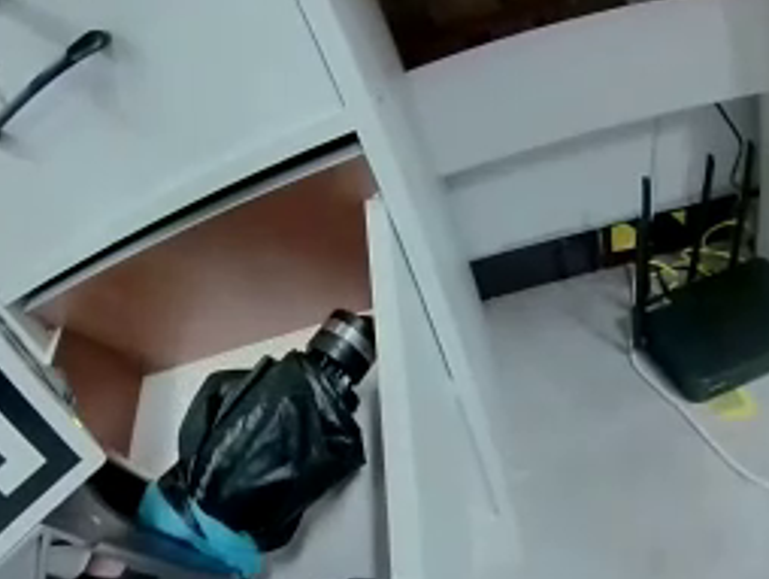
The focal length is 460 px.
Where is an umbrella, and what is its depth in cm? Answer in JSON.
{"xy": [261, 438], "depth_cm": 20.8}
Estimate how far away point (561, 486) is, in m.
0.516
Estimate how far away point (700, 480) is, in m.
0.434
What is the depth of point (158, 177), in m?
0.232
